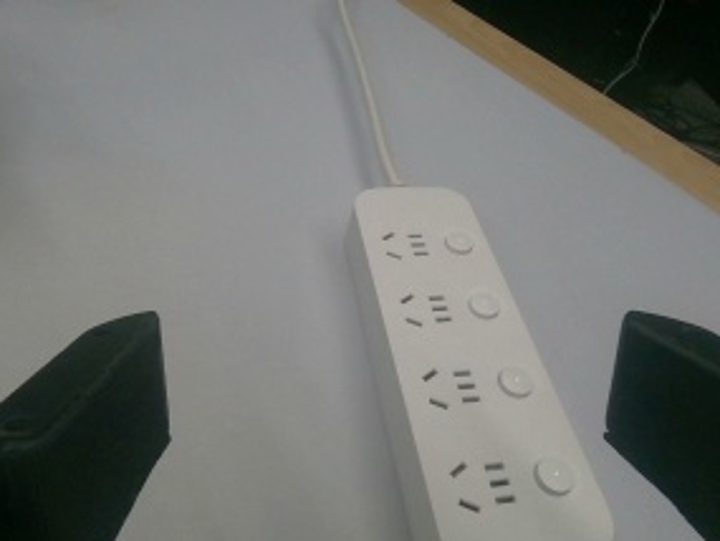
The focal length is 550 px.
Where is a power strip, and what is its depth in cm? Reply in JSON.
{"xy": [509, 522], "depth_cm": 19.3}
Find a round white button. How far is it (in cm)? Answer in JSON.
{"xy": [554, 474], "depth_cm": 20.5}
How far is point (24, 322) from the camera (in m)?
0.26
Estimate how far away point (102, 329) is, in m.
0.09
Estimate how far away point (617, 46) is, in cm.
170.7
